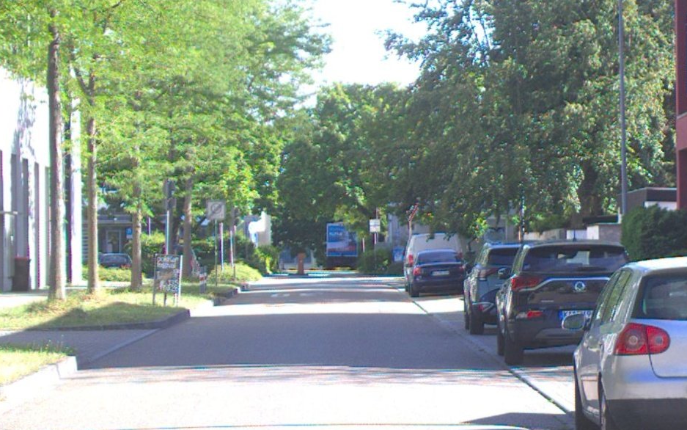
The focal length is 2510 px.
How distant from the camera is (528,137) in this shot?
73.9m

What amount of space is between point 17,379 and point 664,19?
47.4 meters

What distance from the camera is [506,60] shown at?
76.0 meters

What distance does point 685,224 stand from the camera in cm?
5370

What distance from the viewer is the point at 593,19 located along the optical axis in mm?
75272

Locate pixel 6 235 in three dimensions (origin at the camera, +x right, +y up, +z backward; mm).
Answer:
(-9609, -581, -71819)

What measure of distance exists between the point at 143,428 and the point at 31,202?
5599 cm

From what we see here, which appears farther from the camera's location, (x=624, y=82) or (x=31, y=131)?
(x=31, y=131)

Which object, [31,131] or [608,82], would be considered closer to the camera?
[608,82]

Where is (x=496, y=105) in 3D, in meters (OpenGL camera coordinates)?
(4.42, 3.13, -72.49)

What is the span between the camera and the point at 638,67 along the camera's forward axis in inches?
2924

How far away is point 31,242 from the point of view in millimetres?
76948

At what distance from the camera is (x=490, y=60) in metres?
73.8

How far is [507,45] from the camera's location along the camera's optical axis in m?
76.9

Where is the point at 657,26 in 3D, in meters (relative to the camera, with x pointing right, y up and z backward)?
(8.95, 5.33, -71.53)

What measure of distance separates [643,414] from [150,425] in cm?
560

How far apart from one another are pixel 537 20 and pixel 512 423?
52.0 metres

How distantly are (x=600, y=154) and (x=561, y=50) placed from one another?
3.17 meters

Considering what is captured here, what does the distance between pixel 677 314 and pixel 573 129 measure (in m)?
54.3

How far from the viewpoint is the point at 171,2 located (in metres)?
49.0
